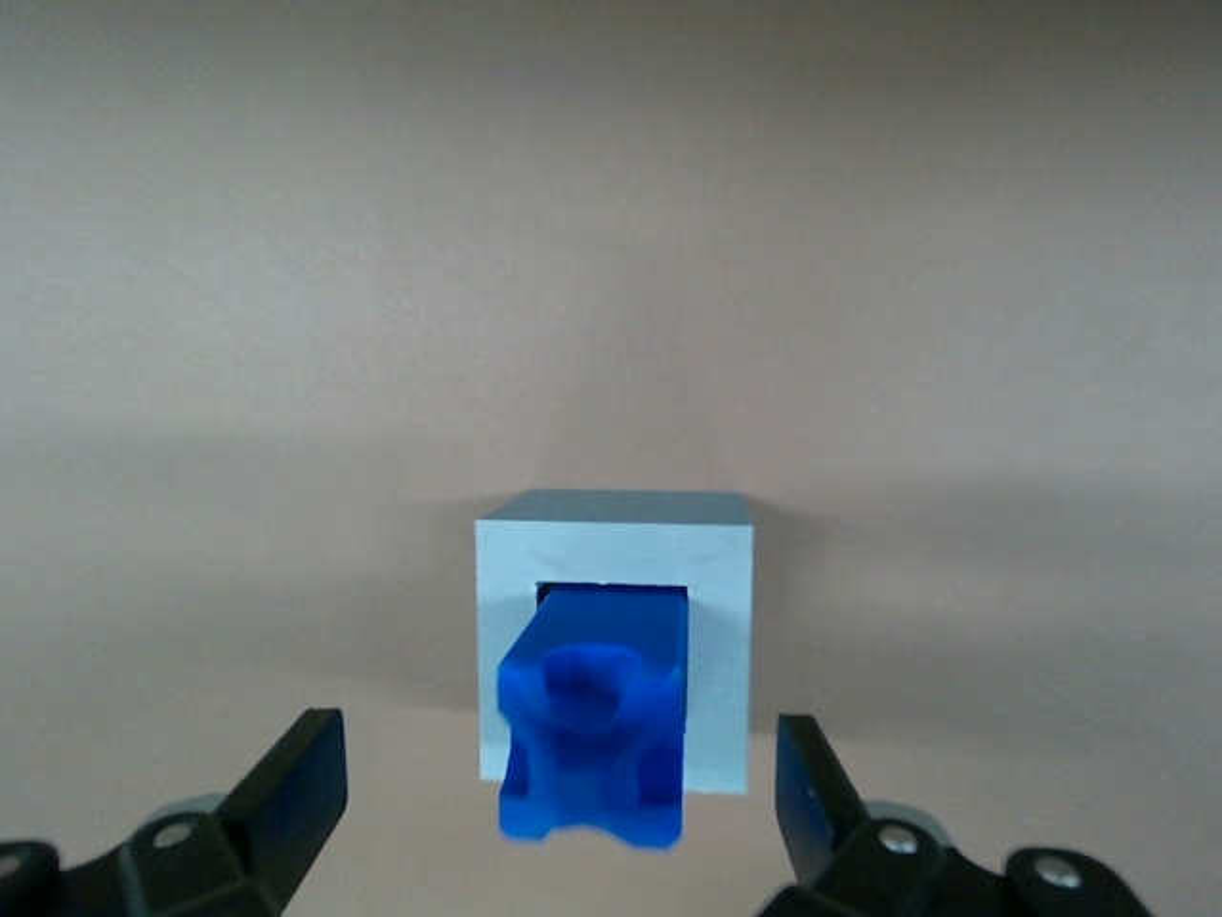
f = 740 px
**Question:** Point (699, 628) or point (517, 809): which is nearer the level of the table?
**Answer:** point (699, 628)

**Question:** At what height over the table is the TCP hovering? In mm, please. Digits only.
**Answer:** 165

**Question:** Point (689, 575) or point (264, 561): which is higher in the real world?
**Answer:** point (689, 575)

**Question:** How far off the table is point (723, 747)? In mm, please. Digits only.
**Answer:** 80

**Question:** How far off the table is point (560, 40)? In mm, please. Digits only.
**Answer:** 0

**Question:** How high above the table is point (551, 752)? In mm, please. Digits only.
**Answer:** 139

